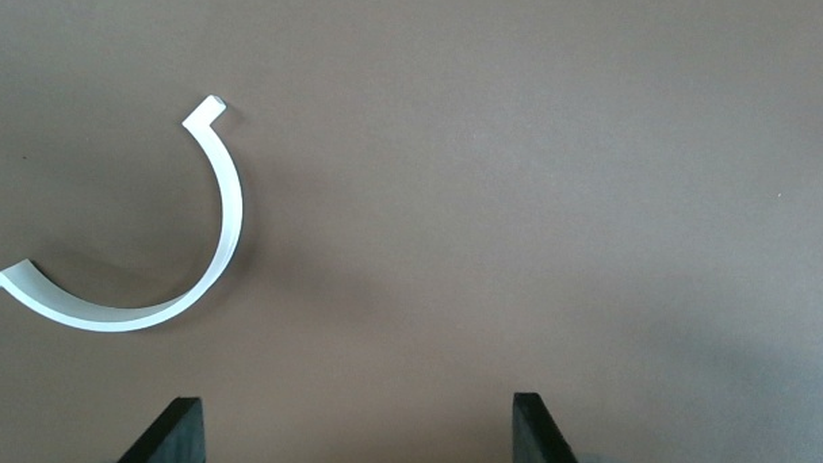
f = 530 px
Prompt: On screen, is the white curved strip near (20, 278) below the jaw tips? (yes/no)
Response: No.

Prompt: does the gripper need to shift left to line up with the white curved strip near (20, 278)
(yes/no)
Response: Yes.

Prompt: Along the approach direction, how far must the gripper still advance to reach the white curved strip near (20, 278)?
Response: 167 mm along the approach axis.

